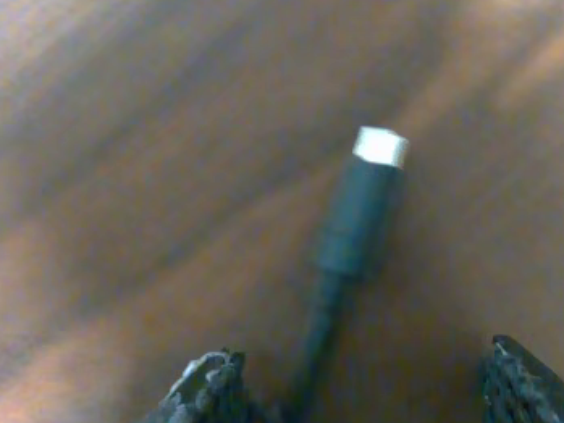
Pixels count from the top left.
distance from camera to the surface at (357, 372)? Roughly is fine. Use a full sentence.
The surface at (357, 372) sits 10 cm from the camera.
depth of the surface at (83, 36)
Roughly is fine. Use a full sentence.
The surface at (83, 36) lies at roughly 13 cm from the camera.
Could you check if the surface at (534, 170) is closer to the camera than 21 cm?
Yes
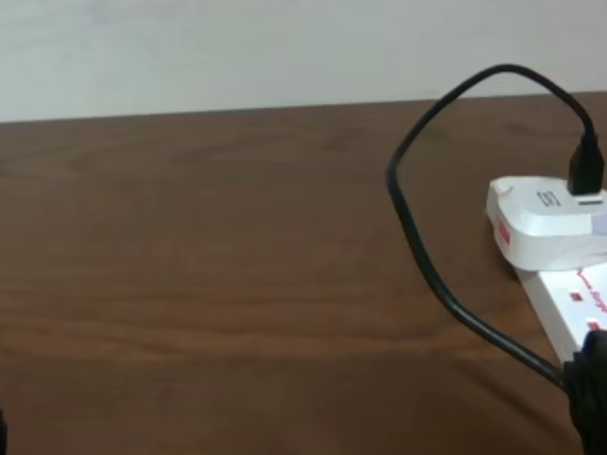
distance from camera to the surface at (20, 436)? Roughly is fine. Use a full sentence.
The surface at (20, 436) sits 29 cm from the camera.
depth of the surface at (249, 294)
Roughly is fine. Use a full sentence.
The surface at (249, 294) lies at roughly 37 cm from the camera.
Could you check if the surface at (105, 240) is closer to the camera than 20 cm?
No
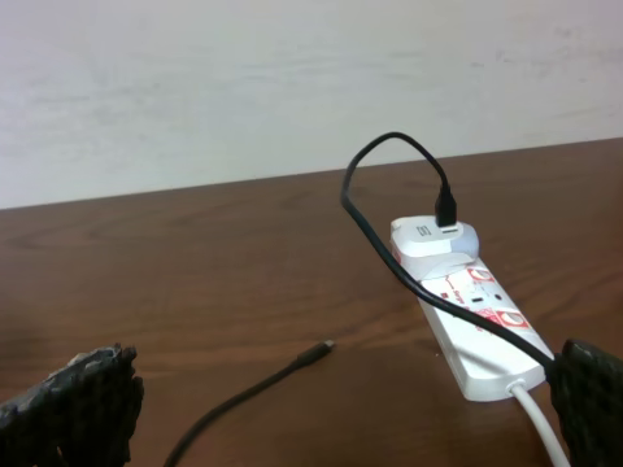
distance from camera to the surface at (130, 424)? Roughly is fine. Use a full sentence.
The surface at (130, 424) sits 10 cm from the camera.
depth of the surface at (147, 78)
Roughly is fine. Use a full sentence.
The surface at (147, 78) lies at roughly 53 cm from the camera.
Could you check if the surface at (473, 51) is closer to the camera than 40 cm?
No
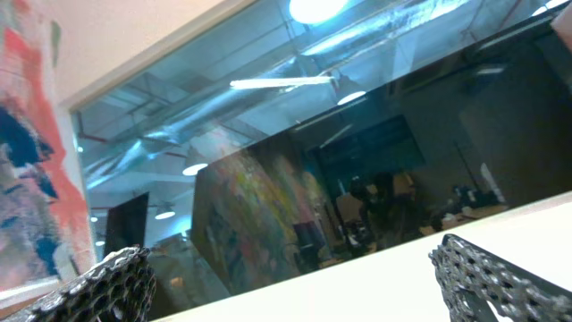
distance from camera to the surface at (147, 163)? Roughly is fine. Use a full sentence.
The surface at (147, 163) sits 114 cm from the camera.
depth of the surface at (180, 185)
Roughly is fine. Use a full sentence.
The surface at (180, 185) lies at roughly 107 cm from the camera.
Could you check if the surface at (395, 207) is closer to the camera than 30 cm?
No
